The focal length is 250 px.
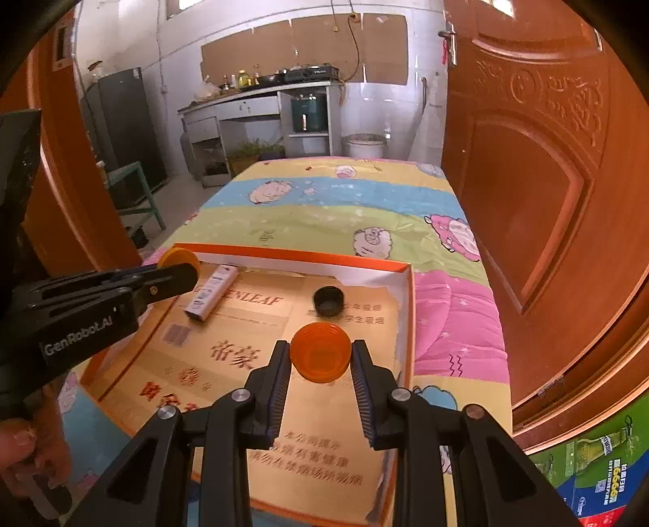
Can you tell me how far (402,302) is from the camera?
0.231 metres

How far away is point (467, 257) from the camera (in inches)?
11.23

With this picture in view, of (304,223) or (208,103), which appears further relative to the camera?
(208,103)

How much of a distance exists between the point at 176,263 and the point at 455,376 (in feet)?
0.764

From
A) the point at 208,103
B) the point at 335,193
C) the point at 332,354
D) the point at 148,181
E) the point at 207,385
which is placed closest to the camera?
the point at 332,354

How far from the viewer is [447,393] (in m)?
0.173

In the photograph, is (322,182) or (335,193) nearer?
(335,193)

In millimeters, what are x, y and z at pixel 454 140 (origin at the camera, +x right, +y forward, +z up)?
(478, 693, 515)

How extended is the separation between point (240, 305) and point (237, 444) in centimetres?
20.8

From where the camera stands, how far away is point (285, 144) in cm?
157.2

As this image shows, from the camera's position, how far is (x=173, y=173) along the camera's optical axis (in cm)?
228.8

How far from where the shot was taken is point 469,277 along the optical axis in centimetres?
25.9

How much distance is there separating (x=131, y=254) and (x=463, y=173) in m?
0.948

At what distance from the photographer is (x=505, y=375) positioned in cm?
17.3

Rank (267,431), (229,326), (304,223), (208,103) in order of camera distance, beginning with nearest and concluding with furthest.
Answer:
(267,431), (229,326), (304,223), (208,103)

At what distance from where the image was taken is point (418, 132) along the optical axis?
48.00 inches

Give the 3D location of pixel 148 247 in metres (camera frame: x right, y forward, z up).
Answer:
(-1.148, 1.344, 0.233)

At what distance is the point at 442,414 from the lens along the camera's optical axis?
0.071m

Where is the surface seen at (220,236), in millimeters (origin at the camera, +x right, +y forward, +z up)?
(-159, 360, 72)

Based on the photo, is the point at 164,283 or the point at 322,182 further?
the point at 322,182

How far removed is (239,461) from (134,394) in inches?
8.06

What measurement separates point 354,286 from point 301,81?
1574 mm

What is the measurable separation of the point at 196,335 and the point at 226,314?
0.040 metres
